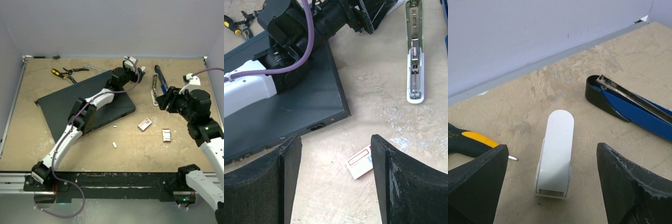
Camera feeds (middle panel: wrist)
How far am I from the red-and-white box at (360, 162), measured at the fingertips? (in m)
Approx. 0.232m
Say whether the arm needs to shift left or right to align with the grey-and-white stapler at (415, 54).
Right
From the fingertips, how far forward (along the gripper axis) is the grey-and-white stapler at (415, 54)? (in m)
Approx. 0.227m
